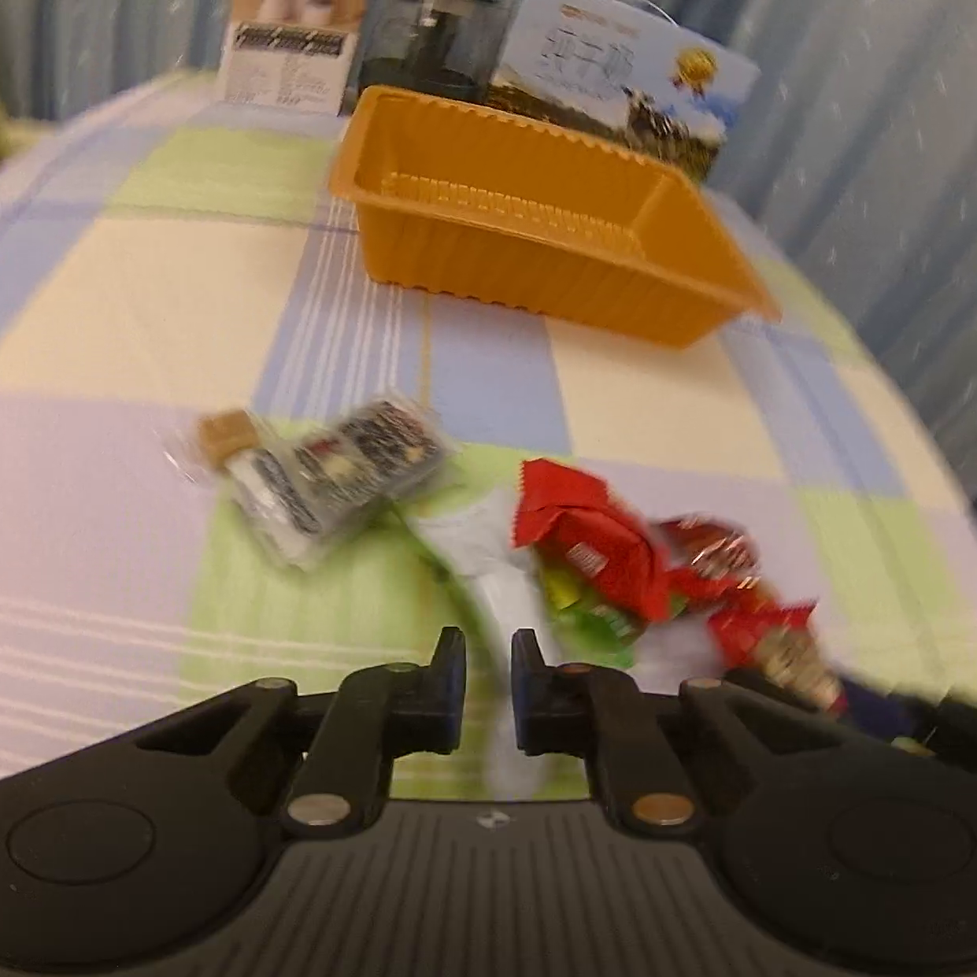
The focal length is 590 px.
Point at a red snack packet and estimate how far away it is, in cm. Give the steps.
Position in the image: (570, 516)
Endpoints: (521, 489), (668, 578)
Size in the image = sqrt((668 - 521)**2 + (578 - 489)**2) = 172 px
True size ~ 6.3 cm
Depth = focal length * true size / size in the image = 590 * 6.3 / 172 = 21.6 cm
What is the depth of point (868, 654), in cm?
25.4
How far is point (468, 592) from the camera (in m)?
0.19
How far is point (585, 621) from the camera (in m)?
0.21
